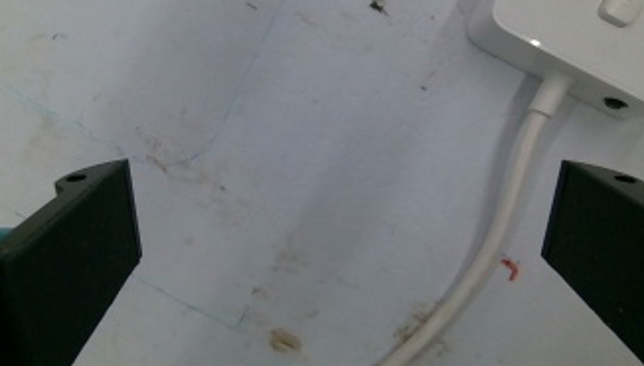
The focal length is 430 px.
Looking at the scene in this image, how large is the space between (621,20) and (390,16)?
0.290ft

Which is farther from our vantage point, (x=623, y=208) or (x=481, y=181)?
(x=481, y=181)

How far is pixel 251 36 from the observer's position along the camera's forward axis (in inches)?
7.73

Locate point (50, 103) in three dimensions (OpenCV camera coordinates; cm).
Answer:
(-13.3, -3.9, 20.0)

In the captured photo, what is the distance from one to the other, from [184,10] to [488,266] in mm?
185

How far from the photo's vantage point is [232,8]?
195 mm

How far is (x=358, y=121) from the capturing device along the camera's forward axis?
0.653 feet

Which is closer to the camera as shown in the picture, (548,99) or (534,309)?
(548,99)

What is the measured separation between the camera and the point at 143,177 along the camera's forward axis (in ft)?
0.665

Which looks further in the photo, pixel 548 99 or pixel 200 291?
pixel 200 291

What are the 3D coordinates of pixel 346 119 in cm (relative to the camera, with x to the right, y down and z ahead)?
(1.1, -3.0, 19.9)

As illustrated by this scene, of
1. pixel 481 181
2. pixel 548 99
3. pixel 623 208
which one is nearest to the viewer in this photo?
pixel 623 208

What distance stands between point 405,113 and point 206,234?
0.110 m

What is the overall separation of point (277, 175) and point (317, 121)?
3.1 cm

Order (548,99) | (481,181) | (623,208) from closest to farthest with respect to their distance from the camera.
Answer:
(623,208) < (548,99) < (481,181)

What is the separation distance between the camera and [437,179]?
0.201 m

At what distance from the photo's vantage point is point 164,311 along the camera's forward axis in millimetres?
208

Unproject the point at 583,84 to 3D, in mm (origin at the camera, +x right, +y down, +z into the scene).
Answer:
(107, -41, 178)

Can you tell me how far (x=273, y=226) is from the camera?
0.668ft

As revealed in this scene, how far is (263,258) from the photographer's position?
20.5 centimetres

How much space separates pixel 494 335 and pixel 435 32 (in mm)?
143

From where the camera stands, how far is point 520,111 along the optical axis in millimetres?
198

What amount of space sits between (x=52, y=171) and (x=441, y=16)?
20.0cm
